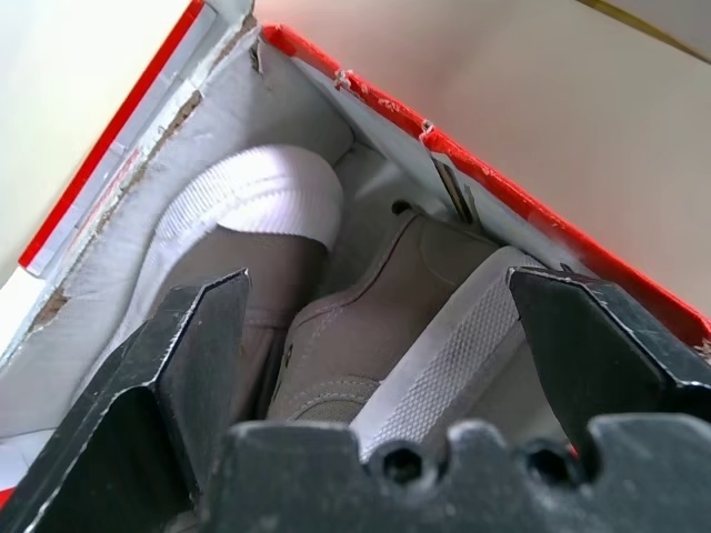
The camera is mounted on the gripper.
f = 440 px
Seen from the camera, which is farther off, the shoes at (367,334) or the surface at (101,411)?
When the shoes at (367,334) and the surface at (101,411) are compared by camera distance, the farther is the shoes at (367,334).
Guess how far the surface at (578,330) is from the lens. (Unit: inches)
The surface at (578,330) appears at a camera distance of 3.0 inches.
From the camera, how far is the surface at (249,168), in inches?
Judging by eye, the surface at (249,168) is 5.5 inches from the camera.
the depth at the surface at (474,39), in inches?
The surface at (474,39) appears at a camera distance of 7.2 inches.
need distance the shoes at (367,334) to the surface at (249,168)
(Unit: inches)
The straight-line distance between the shoes at (367,334) and the surface at (249,168) is 2.5 inches.
